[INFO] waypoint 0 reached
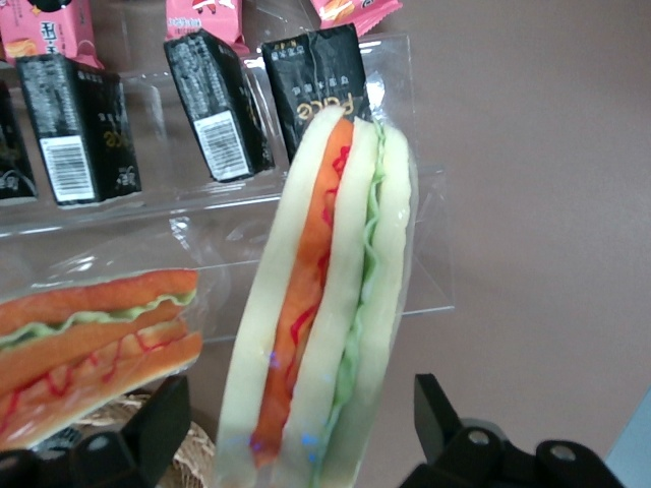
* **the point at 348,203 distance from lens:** 15.4 cm
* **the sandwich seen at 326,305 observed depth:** 13.6 cm
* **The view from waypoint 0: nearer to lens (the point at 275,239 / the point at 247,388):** the point at 247,388
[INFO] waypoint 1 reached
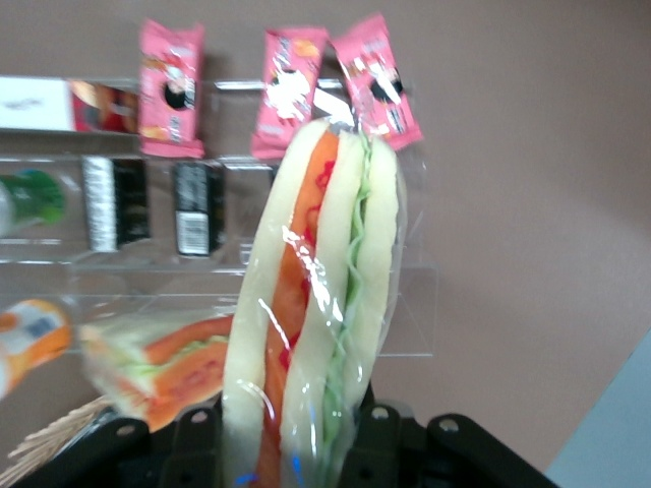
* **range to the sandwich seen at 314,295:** 13.2 cm
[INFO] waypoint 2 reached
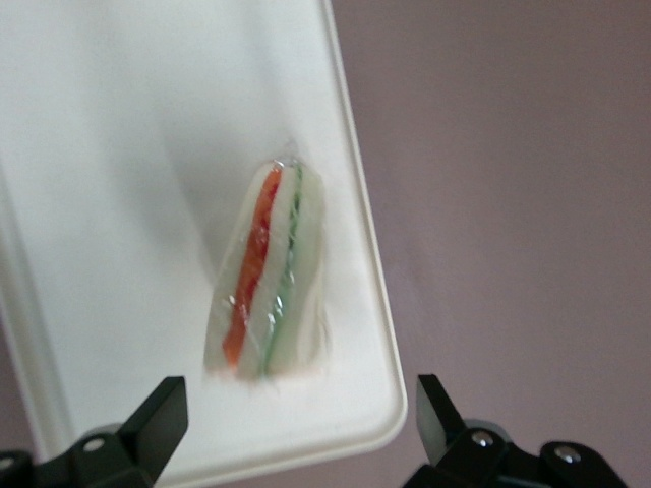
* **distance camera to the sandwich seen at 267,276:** 23.8 cm
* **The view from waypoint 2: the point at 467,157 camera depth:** 28.7 cm
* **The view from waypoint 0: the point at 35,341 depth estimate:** 13.5 cm
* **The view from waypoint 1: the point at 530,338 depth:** 47.9 cm
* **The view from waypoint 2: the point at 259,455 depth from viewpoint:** 29.5 cm
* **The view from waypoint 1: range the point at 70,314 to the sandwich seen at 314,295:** 27.5 cm
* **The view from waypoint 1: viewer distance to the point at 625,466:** 51.5 cm
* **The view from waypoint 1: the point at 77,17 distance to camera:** 40.8 cm
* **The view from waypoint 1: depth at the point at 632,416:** 50.1 cm
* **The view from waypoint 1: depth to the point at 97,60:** 41.4 cm
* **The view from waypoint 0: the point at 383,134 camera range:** 17.1 cm
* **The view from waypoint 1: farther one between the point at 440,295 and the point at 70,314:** the point at 440,295
